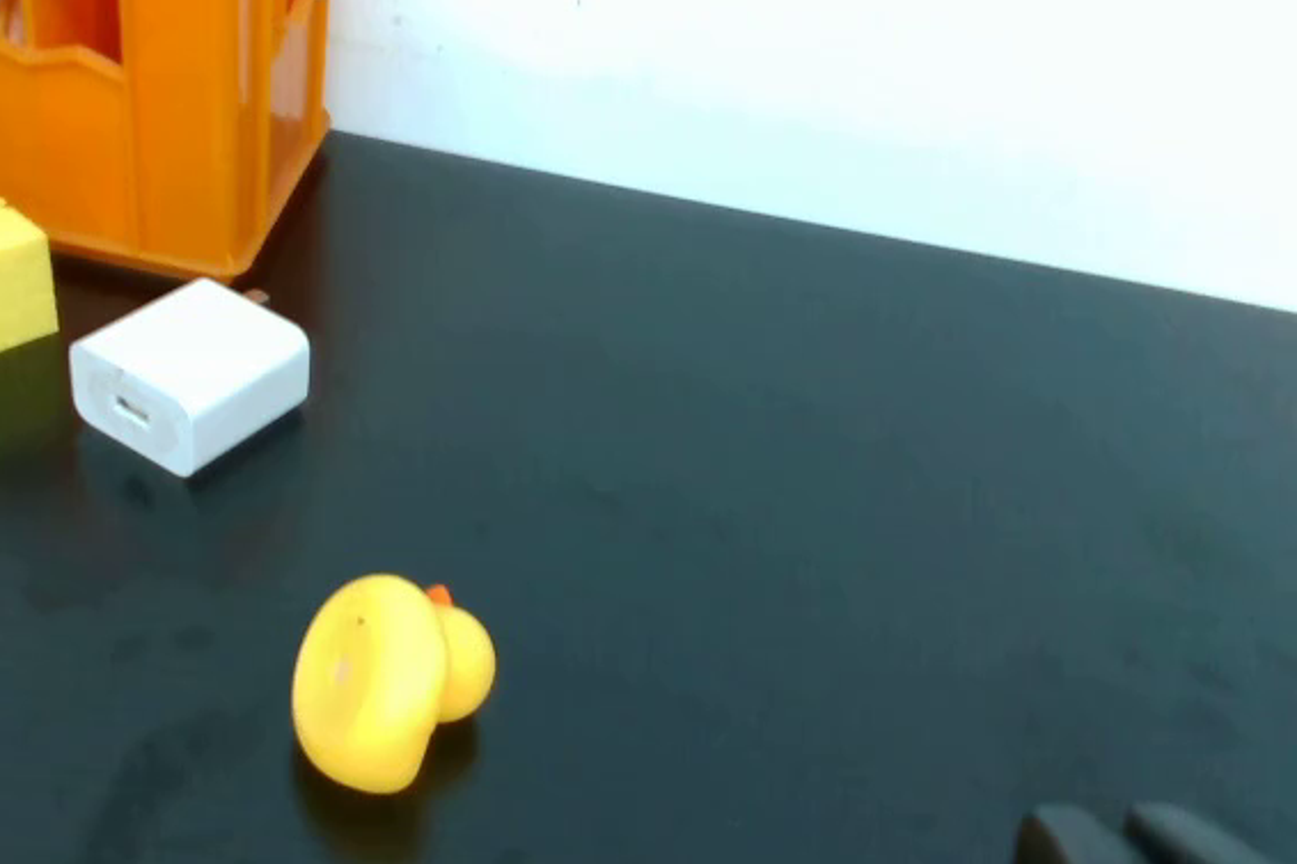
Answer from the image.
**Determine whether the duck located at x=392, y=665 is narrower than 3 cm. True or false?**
false

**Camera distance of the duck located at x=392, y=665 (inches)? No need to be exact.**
13 in

